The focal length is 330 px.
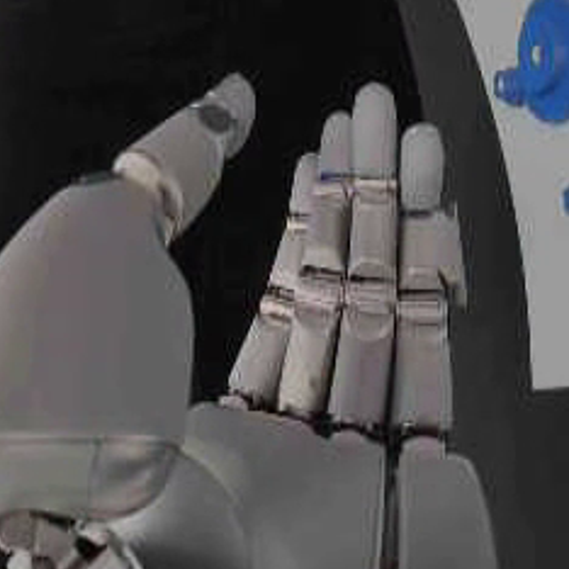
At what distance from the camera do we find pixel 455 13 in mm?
268

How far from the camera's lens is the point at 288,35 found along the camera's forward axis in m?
0.68

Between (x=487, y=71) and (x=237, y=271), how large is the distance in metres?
0.46

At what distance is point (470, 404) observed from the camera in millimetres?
295

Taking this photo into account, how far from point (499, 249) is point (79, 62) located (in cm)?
100.1

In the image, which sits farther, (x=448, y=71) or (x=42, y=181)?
(x=42, y=181)

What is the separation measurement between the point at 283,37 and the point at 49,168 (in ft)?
2.09

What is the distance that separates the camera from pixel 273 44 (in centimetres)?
67.2

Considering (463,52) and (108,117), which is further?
(108,117)

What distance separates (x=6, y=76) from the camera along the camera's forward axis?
2.401 ft

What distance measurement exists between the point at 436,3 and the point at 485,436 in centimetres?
35.3

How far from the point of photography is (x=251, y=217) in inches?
23.87

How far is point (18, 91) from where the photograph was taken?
0.71 m

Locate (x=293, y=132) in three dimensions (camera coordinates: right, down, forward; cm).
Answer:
(2.2, -23.8, 62.9)

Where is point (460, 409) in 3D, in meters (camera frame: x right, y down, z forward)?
(0.181, 0.104, 0.314)

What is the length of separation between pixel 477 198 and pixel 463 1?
0.14 m

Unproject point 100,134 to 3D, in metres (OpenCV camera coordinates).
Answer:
(-0.432, -0.281, 0.668)

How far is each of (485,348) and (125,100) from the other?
2.618 ft

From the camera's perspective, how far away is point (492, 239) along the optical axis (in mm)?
263

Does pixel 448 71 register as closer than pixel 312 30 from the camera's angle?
Yes

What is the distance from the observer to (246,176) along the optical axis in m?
0.62
